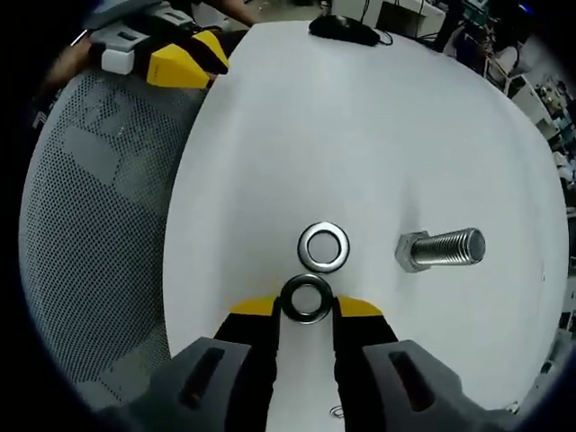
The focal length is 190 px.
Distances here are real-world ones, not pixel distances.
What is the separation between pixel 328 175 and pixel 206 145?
114 mm

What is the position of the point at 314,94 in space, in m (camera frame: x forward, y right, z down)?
(0.161, 0.016, -0.121)

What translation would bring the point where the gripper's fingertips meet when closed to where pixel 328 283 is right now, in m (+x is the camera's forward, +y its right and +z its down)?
(-0.003, 0.010, -0.008)

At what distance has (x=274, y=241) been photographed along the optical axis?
132 millimetres

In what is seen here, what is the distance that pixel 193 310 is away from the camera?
122mm

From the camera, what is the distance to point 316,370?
4.35 inches

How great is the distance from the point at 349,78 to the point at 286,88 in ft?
0.24

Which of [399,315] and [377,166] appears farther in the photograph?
[377,166]

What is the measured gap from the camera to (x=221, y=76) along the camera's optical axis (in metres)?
0.18

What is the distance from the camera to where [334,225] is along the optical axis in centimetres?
13.3

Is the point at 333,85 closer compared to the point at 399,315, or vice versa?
the point at 399,315

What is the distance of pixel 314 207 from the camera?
0.14 metres

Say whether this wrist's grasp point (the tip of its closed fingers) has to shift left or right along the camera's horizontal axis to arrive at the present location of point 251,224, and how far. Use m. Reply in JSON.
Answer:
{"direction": "left", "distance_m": 0.045}

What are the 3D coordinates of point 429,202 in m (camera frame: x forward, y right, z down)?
(0.136, 0.113, -0.012)

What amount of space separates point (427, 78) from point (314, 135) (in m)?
0.22

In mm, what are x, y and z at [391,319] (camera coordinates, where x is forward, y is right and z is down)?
(118, 71, 80)

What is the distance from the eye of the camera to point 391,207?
0.14 m

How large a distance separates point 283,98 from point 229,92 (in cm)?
6.6

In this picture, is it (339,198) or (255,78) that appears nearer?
(339,198)

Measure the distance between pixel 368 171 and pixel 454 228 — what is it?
0.323 ft

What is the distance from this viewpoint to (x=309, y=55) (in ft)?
0.59

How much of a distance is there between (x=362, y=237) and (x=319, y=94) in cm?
14.1

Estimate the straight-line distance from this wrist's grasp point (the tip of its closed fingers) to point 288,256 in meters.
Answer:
0.03

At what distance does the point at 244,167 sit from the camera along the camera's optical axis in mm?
145

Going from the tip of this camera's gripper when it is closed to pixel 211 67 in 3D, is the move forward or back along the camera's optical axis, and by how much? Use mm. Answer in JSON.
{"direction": "back", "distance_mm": 25}
